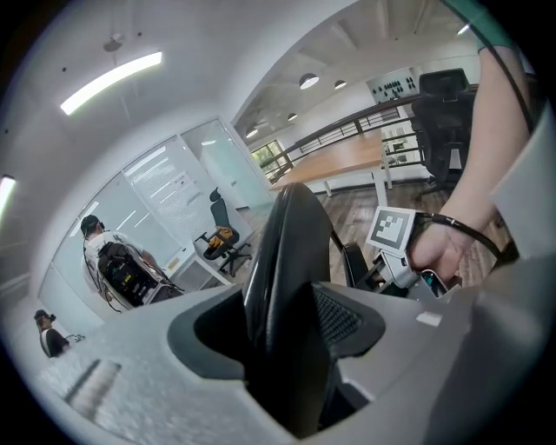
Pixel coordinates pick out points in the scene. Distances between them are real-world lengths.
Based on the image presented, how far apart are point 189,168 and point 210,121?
1150 millimetres

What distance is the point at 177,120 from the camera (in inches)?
69.43

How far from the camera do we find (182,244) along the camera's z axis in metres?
1.909

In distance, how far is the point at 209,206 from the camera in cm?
220.8

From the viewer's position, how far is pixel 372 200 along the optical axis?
4.731 ft

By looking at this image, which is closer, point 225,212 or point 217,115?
point 225,212

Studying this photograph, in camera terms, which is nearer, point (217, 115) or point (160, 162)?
point (160, 162)

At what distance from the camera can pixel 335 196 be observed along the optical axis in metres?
1.989

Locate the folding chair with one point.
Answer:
(291, 260)

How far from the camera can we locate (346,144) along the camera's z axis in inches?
45.87

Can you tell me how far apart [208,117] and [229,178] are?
5.259 feet

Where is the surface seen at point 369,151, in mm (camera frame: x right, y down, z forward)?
(616, -449, 714)

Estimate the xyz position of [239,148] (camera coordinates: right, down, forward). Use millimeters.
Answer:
(-813, -1521, 2566)

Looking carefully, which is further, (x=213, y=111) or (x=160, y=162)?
(x=213, y=111)

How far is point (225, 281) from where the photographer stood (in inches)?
55.65

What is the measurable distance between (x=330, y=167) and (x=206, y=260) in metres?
2.348

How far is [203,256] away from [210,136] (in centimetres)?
248.2

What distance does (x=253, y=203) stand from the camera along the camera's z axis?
3.658 meters
